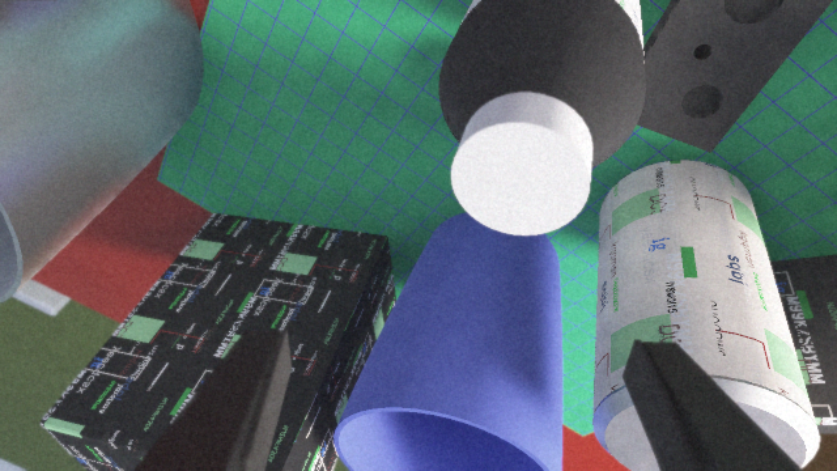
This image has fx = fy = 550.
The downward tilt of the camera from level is 45 degrees.
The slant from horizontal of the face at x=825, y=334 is 90 degrees.
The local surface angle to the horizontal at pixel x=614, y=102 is 61 degrees.
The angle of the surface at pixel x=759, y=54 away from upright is 90 degrees.
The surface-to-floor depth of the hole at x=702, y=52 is 0.6 centimetres.
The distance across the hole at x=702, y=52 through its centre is 0.6 centimetres.
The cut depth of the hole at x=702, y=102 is 0.4 centimetres.
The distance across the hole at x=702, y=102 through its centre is 1.5 centimetres.
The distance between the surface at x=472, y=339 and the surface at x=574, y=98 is 12.3 centimetres.
